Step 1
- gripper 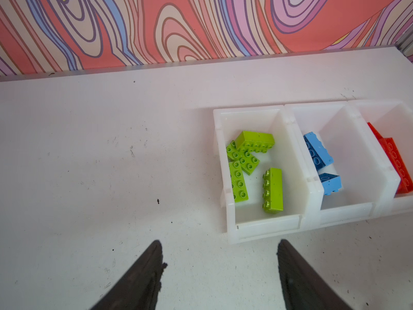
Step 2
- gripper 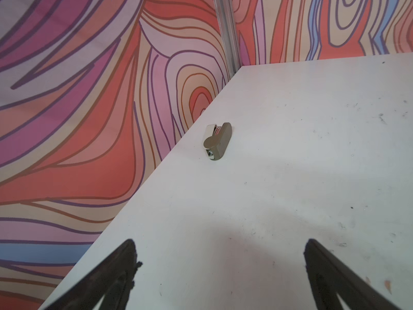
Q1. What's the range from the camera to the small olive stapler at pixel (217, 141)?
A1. Around 0.264 m.

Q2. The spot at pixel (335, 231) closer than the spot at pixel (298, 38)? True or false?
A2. True.

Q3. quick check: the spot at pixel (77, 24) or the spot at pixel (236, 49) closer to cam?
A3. The spot at pixel (77, 24).

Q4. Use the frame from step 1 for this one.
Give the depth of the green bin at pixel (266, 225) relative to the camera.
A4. Around 0.234 m.

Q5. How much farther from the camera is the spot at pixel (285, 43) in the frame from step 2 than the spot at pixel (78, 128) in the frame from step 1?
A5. 0.088 m.

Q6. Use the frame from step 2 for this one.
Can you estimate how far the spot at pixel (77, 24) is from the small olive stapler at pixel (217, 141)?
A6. Around 0.238 m.

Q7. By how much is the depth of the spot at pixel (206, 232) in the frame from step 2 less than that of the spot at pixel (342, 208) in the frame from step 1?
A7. 0.039 m.

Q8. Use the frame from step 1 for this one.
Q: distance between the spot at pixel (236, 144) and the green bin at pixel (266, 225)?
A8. Around 0.138 m.

